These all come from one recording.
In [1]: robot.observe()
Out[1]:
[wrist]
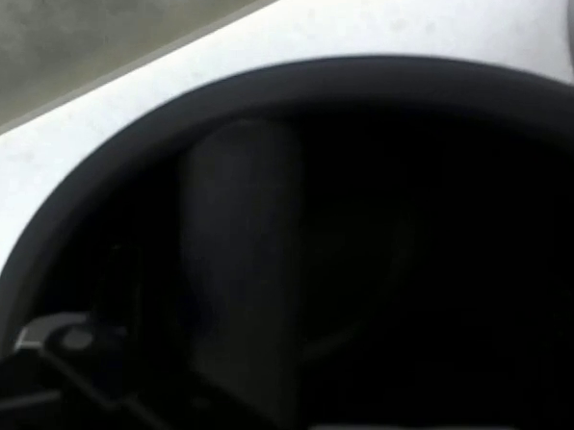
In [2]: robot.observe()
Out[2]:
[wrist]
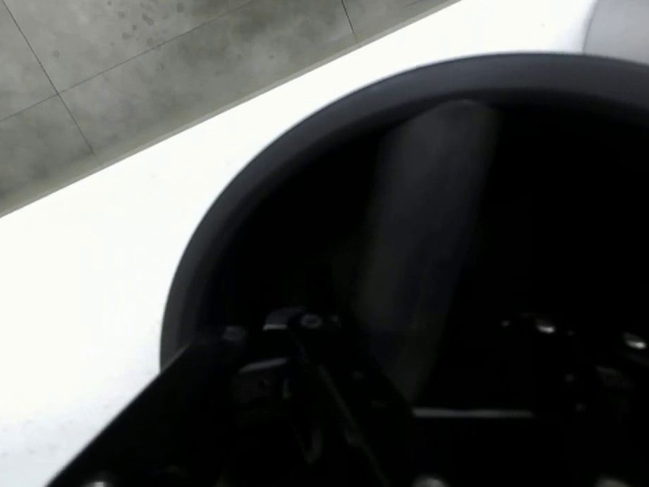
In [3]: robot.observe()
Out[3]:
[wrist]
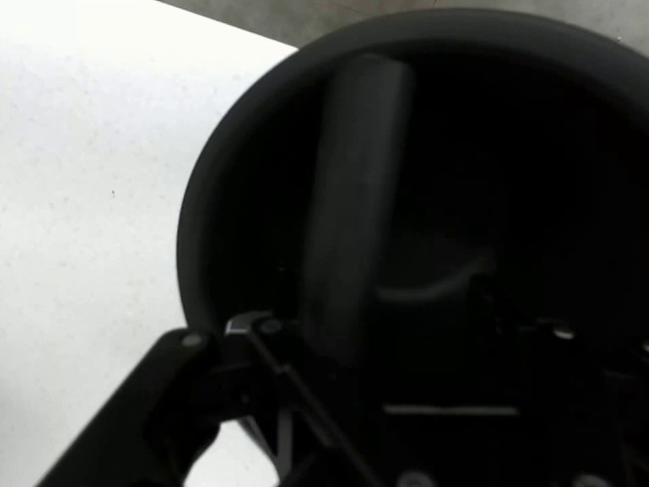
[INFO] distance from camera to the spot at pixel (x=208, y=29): 305 mm.
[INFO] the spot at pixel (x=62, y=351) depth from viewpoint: 398 mm.
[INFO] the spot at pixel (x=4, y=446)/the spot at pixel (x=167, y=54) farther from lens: The spot at pixel (x=4, y=446).
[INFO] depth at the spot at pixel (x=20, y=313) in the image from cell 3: 391 mm.
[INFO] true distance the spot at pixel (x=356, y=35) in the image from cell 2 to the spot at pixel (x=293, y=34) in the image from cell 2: 130 mm.
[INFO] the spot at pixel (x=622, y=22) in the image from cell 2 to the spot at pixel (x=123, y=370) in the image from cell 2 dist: 296 mm.
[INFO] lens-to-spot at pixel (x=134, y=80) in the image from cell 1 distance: 266 mm.
